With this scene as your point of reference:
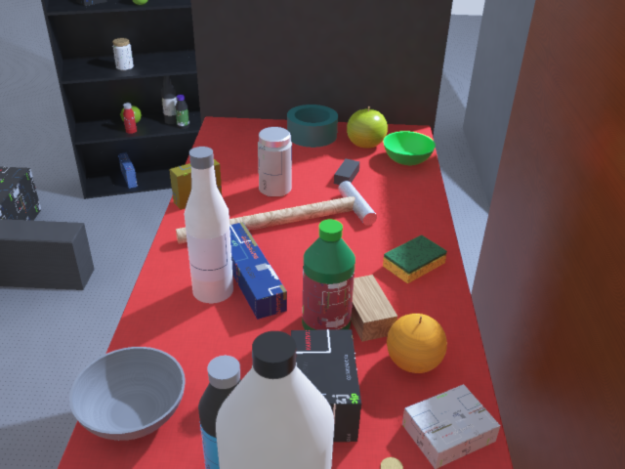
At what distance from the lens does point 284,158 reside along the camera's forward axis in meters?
1.12

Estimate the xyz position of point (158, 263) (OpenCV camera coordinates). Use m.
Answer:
(-0.241, 0.045, 1.001)

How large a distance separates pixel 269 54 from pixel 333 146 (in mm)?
239

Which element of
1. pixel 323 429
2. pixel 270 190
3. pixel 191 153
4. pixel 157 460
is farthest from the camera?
pixel 270 190

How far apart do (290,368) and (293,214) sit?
669 mm

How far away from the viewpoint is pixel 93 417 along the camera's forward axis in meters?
0.74

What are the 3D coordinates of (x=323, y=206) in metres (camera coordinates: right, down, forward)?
(0.019, -0.048, 1.103)

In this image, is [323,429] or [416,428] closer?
[323,429]

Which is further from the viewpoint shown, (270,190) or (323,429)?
(270,190)

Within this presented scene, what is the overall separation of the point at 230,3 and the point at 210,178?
609mm

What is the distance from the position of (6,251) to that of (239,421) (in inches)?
79.37

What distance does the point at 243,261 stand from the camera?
0.95m

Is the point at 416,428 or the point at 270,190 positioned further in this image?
the point at 270,190

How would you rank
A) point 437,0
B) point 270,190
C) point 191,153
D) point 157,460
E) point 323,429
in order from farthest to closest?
point 437,0 → point 270,190 → point 191,153 → point 157,460 → point 323,429

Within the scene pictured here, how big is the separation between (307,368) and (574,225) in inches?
21.44

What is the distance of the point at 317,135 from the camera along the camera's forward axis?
1.32 metres

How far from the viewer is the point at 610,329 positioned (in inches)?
34.74

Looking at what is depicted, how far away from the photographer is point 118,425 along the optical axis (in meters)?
0.74

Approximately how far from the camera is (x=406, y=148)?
1318 mm

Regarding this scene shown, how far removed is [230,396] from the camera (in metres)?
0.47

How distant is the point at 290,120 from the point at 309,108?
76 millimetres

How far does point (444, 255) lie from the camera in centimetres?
100.5

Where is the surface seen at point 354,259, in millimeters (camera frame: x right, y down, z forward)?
(54, 32, 828)
